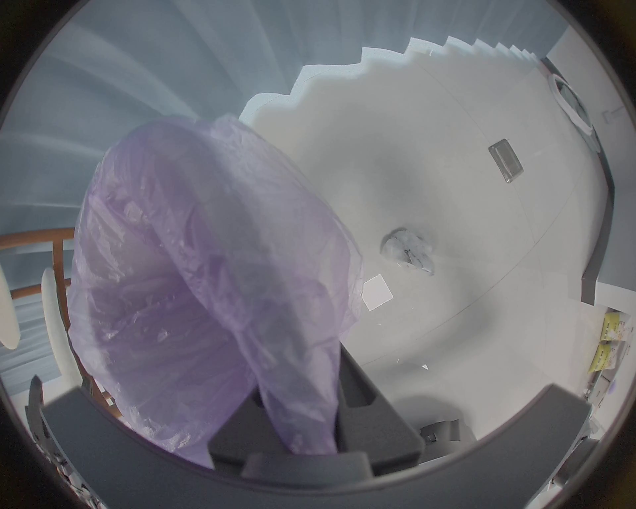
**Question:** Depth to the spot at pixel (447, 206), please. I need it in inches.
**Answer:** Seen from the camera, the spot at pixel (447, 206) lies at a depth of 13.6 in.

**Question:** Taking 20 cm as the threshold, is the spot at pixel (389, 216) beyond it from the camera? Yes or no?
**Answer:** Yes.

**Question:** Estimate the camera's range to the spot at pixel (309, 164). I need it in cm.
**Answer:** In this image, the depth of the spot at pixel (309, 164) is roughly 39.8 cm.

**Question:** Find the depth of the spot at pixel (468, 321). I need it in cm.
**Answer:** The depth of the spot at pixel (468, 321) is 34.6 cm.

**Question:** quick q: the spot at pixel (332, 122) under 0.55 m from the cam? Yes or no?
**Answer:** Yes.

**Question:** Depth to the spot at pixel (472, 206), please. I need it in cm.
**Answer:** The camera is separated from the spot at pixel (472, 206) by 32.8 cm.

